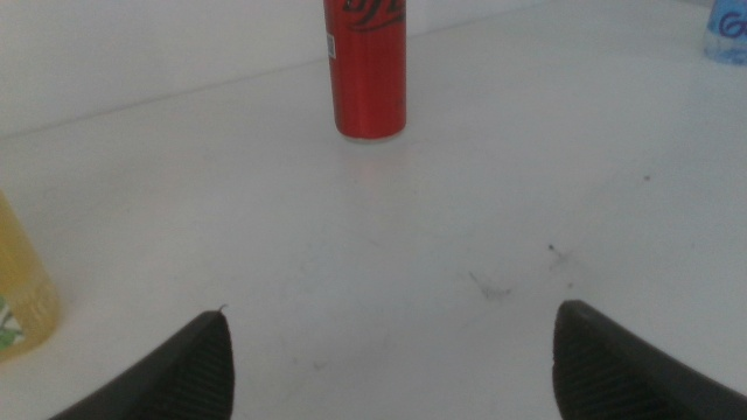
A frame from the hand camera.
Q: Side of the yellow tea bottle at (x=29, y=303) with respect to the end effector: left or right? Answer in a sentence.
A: Relative to the gripper, the yellow tea bottle at (x=29, y=303) is on the left.
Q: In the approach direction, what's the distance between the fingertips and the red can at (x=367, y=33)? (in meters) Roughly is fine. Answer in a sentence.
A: The forward distance from the fingertips along the gripper's axis to the red can at (x=367, y=33) is 0.27 meters.
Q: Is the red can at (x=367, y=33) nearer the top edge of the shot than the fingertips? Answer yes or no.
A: Yes.
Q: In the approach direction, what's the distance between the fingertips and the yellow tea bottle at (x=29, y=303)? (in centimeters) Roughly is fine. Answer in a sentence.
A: Along the gripper's pointing direction, the yellow tea bottle at (x=29, y=303) lies ahead of the fingertips by 12 centimeters.
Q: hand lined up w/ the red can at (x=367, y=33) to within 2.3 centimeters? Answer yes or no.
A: no
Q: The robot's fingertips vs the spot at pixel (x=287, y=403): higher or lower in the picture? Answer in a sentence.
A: The robot's fingertips are higher in the picture.
